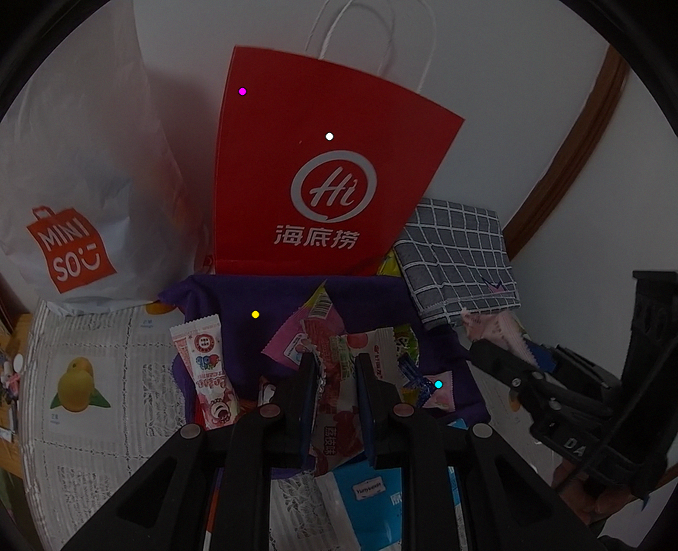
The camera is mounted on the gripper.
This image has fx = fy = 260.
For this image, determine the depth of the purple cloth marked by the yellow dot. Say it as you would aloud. Two hundred ninety-three millimetres.
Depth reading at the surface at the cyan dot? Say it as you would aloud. Two hundred eighty-two millimetres.
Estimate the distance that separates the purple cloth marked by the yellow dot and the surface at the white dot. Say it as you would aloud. Two hundred seven millimetres.
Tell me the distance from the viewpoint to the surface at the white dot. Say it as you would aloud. One hundred eighty-eight millimetres.
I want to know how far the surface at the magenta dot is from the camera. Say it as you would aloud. One hundred thirty-seven millimetres.
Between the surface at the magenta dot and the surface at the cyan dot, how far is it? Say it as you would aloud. Three hundred fifty millimetres.
